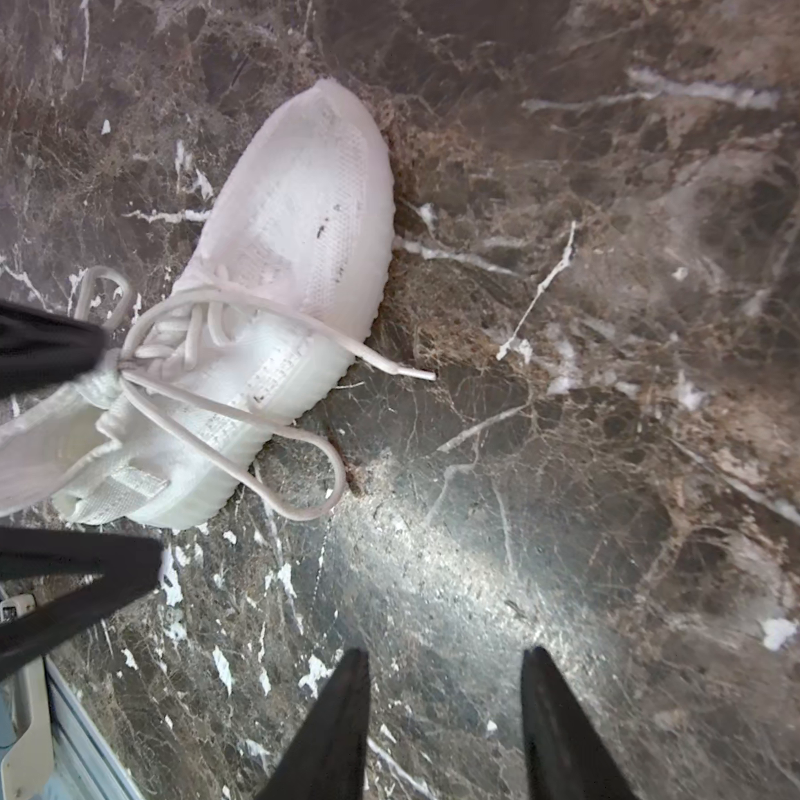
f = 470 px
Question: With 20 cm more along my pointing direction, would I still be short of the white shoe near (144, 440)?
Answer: Nope

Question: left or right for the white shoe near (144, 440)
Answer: It's left for the white shoe near (144, 440).

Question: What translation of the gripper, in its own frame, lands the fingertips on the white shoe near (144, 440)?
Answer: Move 13.9 cm to the left, 2.3 cm down and 12.9 cm forward.

